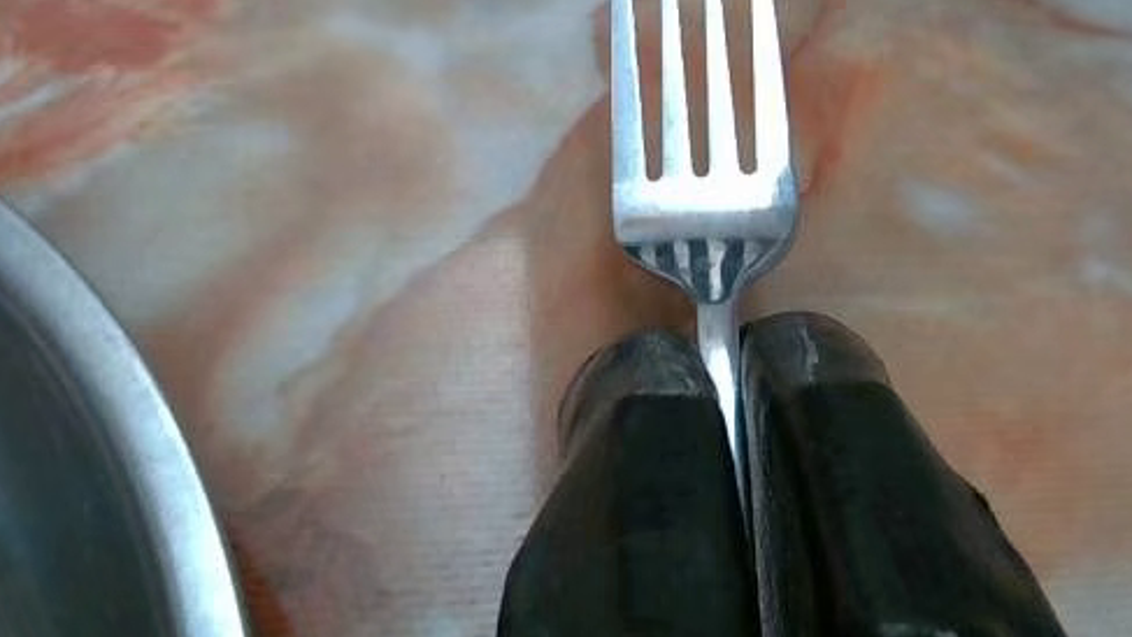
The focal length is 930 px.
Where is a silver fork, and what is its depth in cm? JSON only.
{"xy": [712, 228], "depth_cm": 12.6}
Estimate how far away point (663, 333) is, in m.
0.105
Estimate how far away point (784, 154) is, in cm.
13.1
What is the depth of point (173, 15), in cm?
16.2
